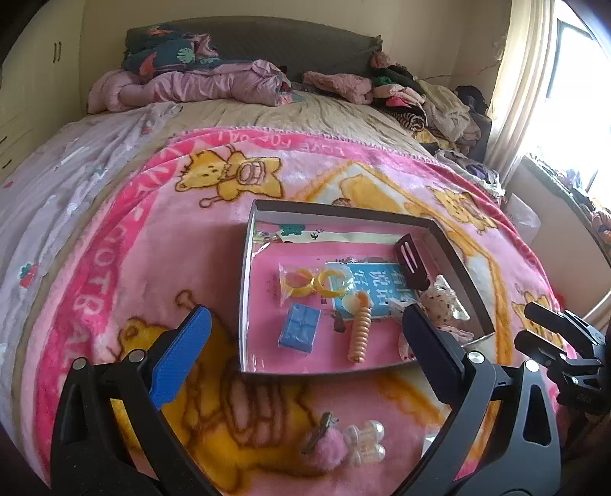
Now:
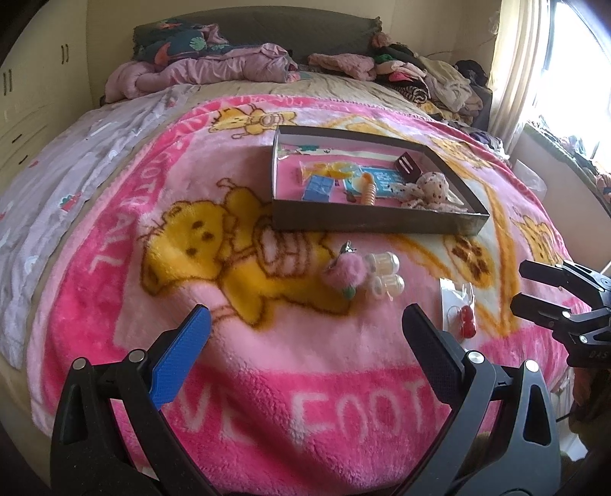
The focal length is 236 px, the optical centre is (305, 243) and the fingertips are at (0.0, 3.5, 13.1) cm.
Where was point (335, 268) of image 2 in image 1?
[313, 456]
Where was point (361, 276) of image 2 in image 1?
[339, 460]
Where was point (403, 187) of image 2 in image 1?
[404, 305]
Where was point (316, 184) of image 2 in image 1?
[296, 323]
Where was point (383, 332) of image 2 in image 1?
[357, 485]
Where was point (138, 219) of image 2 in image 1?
[92, 344]
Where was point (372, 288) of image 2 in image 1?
[351, 462]
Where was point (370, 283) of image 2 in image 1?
[349, 458]
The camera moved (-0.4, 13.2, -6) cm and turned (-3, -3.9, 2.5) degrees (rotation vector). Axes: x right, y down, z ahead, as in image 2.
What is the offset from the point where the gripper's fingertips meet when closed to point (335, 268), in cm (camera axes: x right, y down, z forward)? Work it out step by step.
Match in image 1: (313, 456)
Lens distortion: too large to triangulate
Estimated depth: about 18.7 cm
Right of the camera = (x - centre x) * depth / focal length = (335 - 305) * 18.7 / 236 = 2.4 cm
Down from the camera = (y - centre y) * depth / focal length = (268 - 243) * 18.7 / 236 = 2.0 cm
Offset = (right, down, depth) - fingertips = (2.4, 2.0, 18.7) - (0.0, 3.5, 13.1) = (2.4, -1.5, 5.6) cm
Would closing now pinch that exact spot? no
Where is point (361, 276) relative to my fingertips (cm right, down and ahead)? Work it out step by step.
Match in image 1: (339, 460)
Lens distortion: too large to triangulate
Estimated depth: about 18.8 cm
Right of the camera: about 4.6 cm
Down from the camera: about 2.7 cm
Offset = (right, down, depth) - fingertips = (4.6, 2.7, 18.8) - (0.0, 3.5, 13.1) = (4.6, -0.8, 5.7) cm
Would closing now pinch that exact spot? no
